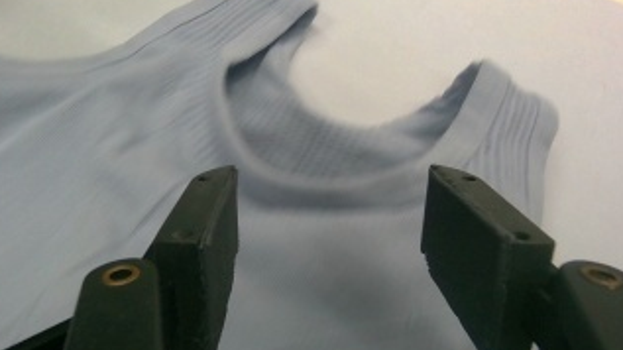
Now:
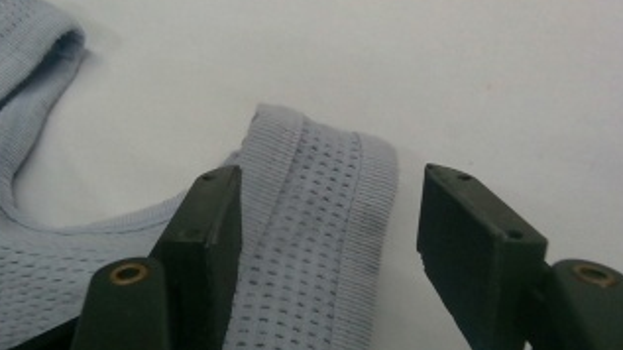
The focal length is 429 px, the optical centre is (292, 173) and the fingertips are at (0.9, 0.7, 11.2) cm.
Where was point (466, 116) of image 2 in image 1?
[588, 103]
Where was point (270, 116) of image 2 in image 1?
[487, 73]
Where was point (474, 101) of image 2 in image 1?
[594, 94]
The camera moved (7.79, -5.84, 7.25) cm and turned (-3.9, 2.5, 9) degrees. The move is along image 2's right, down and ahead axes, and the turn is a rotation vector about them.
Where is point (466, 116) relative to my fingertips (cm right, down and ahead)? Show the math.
Match in image 1: (588, 103)
Lens distortion: small
Corrected for the turn = (588, 103) rotated by (3.9, -2.5, -9) degrees = (549, 31)
Disparity in y = 31 - 116 = -85 px
Pixels from centre = 31 - 173 = -142 px
Depth = (focal length * move down - pixels from centre * move ahead) / disparity = (429 * (-5.84) - (-142) * 7.25) / (-85) = (-2505.36 - (-1029.5)) / (-85) = -1475.86 / (-85) = 17.4 cm
Right of the camera = (x - centre x) * depth / focal length = (466 - 292) * 17.4 / 429 = 7.1 cm
Down from the camera = (y - centre y) * depth / focal length = (116 - 173) * 17.4 / 429 = -2.3 cm
Offset = (right, down, depth) - fingertips = (7.1, -2.3, 17.4) - (0.9, 0.7, 11.2) = (6.2, -3.0, 6.2) cm
Between the fingers? no
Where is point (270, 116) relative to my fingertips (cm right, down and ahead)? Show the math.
Match in image 1: (487, 73)
Lens distortion: small
Corrected for the turn = (487, 73) rotated by (3.9, -2.5, -9) degrees = (448, 16)
Disparity in x = 448 - 270 = 178 px
Pixels from centre = 448 - 292 = 156 px
Depth = (focal length * move right - pixels from centre * move ahead) / disparity = (429 * 7.79 - 156 * 7.25) / 178 = (3341.91 - 1131) / 178 = 2210.91 / 178 = 12.4 cm
Right of the camera = (x - centre x) * depth / focal length = (270 - 292) * 12.4 / 429 = -0.6 cm
Down from the camera = (y - centre y) * depth / focal length = (116 - 173) * 12.4 / 429 = -1.6 cm
Offset = (right, down, depth) - fingertips = (-0.6, -1.6, 12.4) - (0.9, 0.7, 11.2) = (-1.5, -2.3, 1.2) cm
Between the fingers? no
